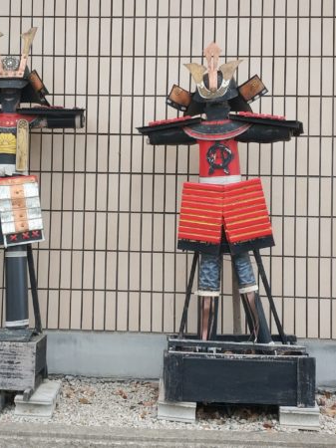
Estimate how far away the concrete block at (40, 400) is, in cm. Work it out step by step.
Endpoints: (14, 398), (58, 398)
Physical span ~ 22.9 cm
Span in pixels = 58 - 14 = 44 px
Focal length ~ 550 px
Distance from the camera = focal length * physical span / span in pixels = 550 * 22.9 / 44 = 286.2 cm
